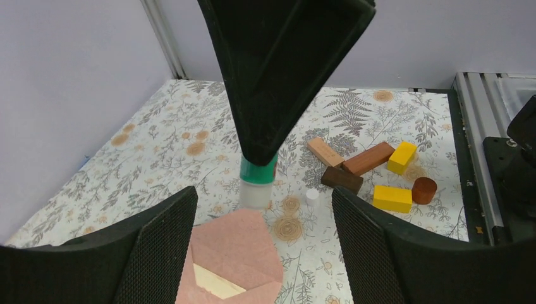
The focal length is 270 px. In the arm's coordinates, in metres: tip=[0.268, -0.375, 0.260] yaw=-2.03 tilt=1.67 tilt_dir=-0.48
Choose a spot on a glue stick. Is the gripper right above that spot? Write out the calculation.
Glue stick: pixel (257, 175)
Spot straight below the gripper: (265, 189)
Offset right in the picture ≈ -0.001 m
Offset up in the picture ≈ -0.004 m
Picture right, in the arm's axes = (cos(yaw), sin(yaw)) = (cos(-2.03), sin(-2.03)) = (-0.443, -0.896)
Picture up, in the arm's axes = (-sin(yaw), cos(yaw)) = (0.896, -0.443)
Move = offset right × picture right + offset up × picture up = -0.001 × (-0.443, -0.896) + (-0.004) × (0.896, -0.443) = (-0.003, 0.003) m
Goal = tip + move = (0.268, -0.375) + (-0.003, 0.003) = (0.265, -0.372) m
Distance to move = √((-0.003)² + 0.003²) = 0.004 m
Lined up (within 0.02 m)? 0.004 < 0.02, so yes
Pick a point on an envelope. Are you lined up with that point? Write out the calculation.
Envelope: pixel (231, 249)
Spot straight below the gripper: (265, 189)
Offset right in the picture ≈ -0.093 m
Offset up in the picture ≈ 0.090 m (measured in the arm's xy plane; from this camera angle, the point appears below the landing spot)
Picture right, in the arm's axes = (cos(yaw), sin(yaw)) = (cos(-2.03), sin(-2.03)) = (-0.443, -0.896)
Picture up, in the arm's axes = (-sin(yaw), cos(yaw)) = (0.896, -0.443)
Move = offset right × picture right + offset up × picture up = -0.093 × (-0.443, -0.896) + 0.090 × (0.896, -0.443) = (0.122, 0.043) m
Goal = tip + move = (0.268, -0.375) + (0.122, 0.043) = (0.390, -0.332) m
Distance to move = √(0.122² + 0.043²) = 0.129 m
Lined up (within 0.02 m)? 0.129 ≥ 0.02, so no
